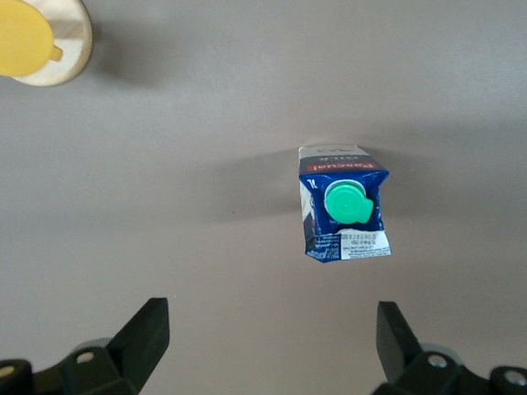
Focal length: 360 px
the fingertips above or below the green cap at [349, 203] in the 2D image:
Below.
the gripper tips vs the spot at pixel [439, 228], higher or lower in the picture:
Lower.
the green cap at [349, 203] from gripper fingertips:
12.8 centimetres.
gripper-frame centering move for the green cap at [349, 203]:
5.1 centimetres to the right, 4.0 centimetres up.
